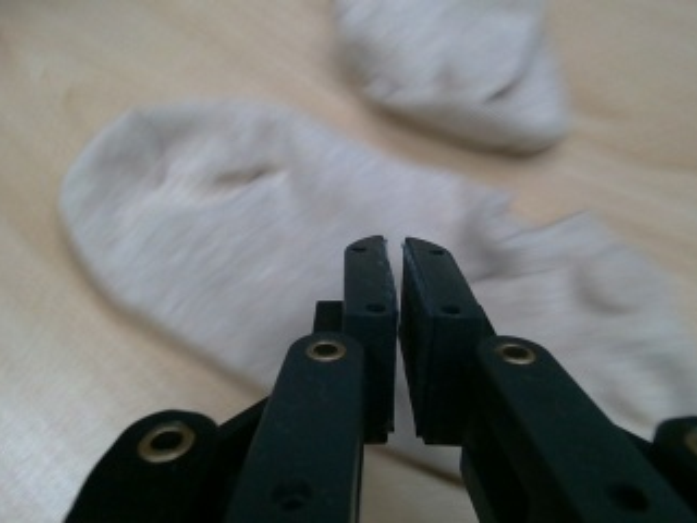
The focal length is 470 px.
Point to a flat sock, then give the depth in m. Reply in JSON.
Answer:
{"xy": [221, 216], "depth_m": 0.141}

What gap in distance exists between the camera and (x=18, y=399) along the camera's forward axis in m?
0.117

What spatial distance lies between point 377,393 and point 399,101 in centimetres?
11.3

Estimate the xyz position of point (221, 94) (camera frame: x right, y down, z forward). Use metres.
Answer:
(-0.046, -0.060, 0.172)

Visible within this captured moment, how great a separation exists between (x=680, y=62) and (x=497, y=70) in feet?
0.303

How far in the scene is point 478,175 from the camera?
0.158m

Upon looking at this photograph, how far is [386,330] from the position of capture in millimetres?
78

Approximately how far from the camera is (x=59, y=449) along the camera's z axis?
0.112 metres

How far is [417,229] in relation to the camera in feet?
0.476

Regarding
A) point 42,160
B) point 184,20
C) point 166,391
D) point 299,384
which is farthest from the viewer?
point 184,20

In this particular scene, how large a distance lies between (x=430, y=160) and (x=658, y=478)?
12.5 cm

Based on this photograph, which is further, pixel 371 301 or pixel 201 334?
pixel 201 334

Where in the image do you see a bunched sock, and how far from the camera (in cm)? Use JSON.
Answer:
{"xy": [449, 66], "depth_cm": 16.3}

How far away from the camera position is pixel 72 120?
0.159 meters

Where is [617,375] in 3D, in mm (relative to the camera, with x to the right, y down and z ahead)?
(72, 31, 125)

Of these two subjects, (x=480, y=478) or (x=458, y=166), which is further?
(x=458, y=166)

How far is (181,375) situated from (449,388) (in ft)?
0.242

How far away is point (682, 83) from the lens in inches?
7.36

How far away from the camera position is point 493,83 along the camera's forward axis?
16.0 centimetres
